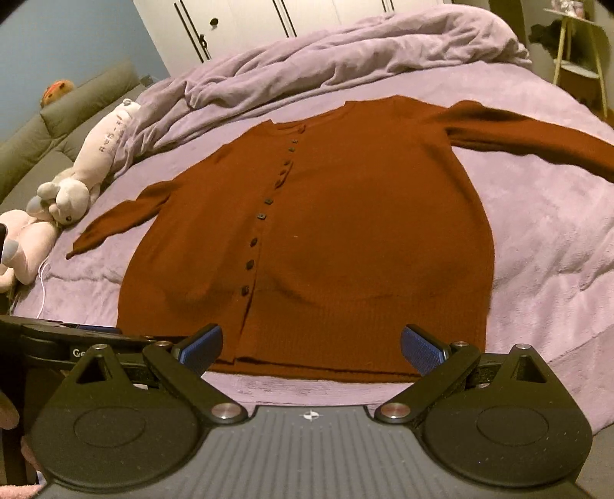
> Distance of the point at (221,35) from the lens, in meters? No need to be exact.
1.82m.
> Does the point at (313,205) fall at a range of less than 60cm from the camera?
yes
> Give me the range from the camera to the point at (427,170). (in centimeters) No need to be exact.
About 30cm from the camera.
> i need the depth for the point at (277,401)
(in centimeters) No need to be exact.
Roughly 22cm.
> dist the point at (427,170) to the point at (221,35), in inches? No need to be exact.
About 100in, straight-line.
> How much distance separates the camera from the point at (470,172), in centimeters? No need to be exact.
Roughly 30cm.
